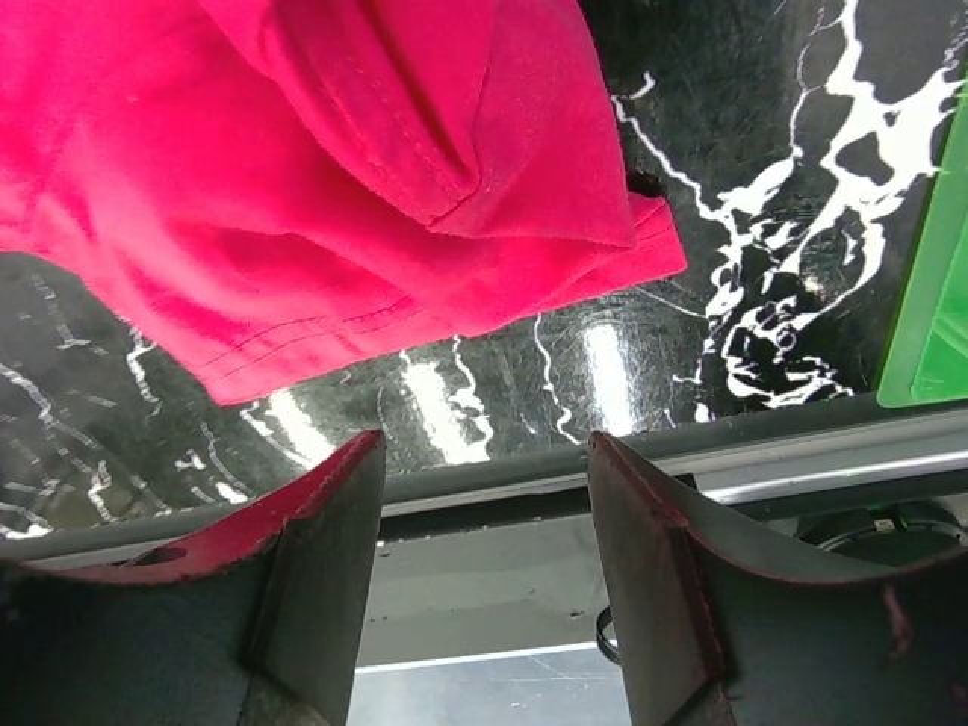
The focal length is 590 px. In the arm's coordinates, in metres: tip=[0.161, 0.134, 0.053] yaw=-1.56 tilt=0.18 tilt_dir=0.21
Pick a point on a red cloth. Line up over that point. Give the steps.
Red cloth: at (304, 188)
Where the gripper would land: (489, 329)
Error right in the picture ~ -0.036 m
Error up in the picture ~ 0.062 m
Picture right, in the arm's axes = (cos(yaw), sin(yaw)) = (cos(-1.56), sin(-1.56)) = (0.011, -1.000)
Picture up, in the arm's axes = (-sin(yaw), cos(yaw)) = (1.000, 0.011)
Move = error right * picture right + error up * picture up = -0.036 * (0.011, -1.000) + 0.062 * (1.000, 0.011) = (0.062, 0.037) m
Goal = tip + move = (0.161, 0.134) + (0.062, 0.037) = (0.223, 0.171) m
Length of the move = sqrt(0.062**2 + 0.037**2) = 0.072 m
Lined up before moving (within 0.02 m)? 0.072 >= 0.02, so no
